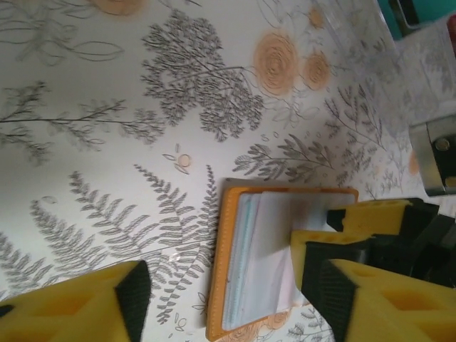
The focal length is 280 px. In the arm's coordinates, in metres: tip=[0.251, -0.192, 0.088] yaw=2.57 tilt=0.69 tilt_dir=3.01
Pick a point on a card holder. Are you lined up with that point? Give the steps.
Card holder: pixel (254, 288)
Spot straight below the gripper: (153, 215)
Offset right in the image ≈ 0.065 m
Offset up in the image ≈ -0.065 m
Image right, in the arm's axes = (cos(yaw), sin(yaw)) = (cos(2.57), sin(2.57)) = (-0.841, 0.541)
Image up, in the arm's axes = (-sin(yaw), cos(yaw)) = (-0.541, -0.841)
Move = offset right · image right + offset up · image up = 0.065 · (-0.841, 0.541) + (-0.065) · (-0.541, -0.841) = (-0.019, 0.090) m
New position = tip + move = (0.251, -0.192) + (-0.019, 0.090) = (0.232, -0.102) m
Length of the move = √((-0.019)² + 0.090²) = 0.092 m
Lined up (within 0.02 m)? 0.092 ≥ 0.02, so no
